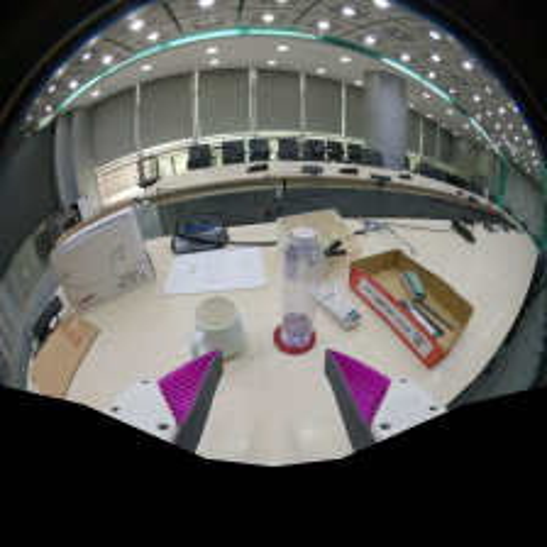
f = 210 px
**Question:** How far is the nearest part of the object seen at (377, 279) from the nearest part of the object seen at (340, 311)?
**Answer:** 5.2 centimeters

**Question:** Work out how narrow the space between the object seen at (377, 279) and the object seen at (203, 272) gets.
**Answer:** 22.2 centimeters

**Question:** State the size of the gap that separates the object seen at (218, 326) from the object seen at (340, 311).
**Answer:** 19.7 centimeters

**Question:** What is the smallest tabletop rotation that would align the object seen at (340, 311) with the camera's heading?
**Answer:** 36 deg

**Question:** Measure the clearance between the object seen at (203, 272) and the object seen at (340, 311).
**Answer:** 14.7 centimeters

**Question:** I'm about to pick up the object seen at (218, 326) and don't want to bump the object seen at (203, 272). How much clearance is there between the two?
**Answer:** 14.3 centimeters

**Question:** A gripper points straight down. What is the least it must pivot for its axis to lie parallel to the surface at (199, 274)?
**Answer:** 90 deg

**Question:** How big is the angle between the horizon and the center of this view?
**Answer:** 38 deg

